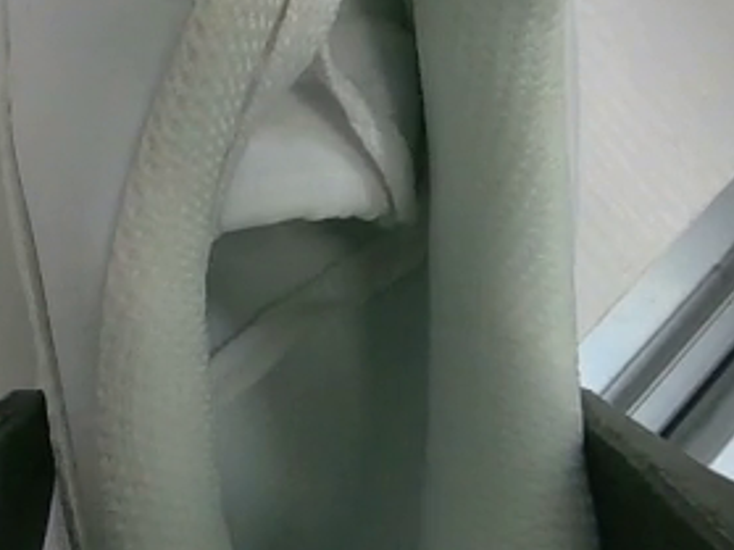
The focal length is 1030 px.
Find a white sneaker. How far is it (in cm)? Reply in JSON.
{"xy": [303, 259], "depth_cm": 19.8}
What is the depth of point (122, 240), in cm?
11.7
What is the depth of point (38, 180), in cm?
13.0
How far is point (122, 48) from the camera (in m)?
0.121
